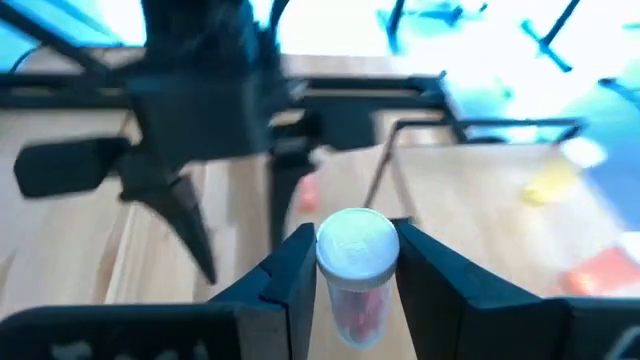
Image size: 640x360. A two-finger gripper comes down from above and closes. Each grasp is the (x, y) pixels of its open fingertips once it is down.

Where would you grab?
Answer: [[556, 156], [562, 192]]

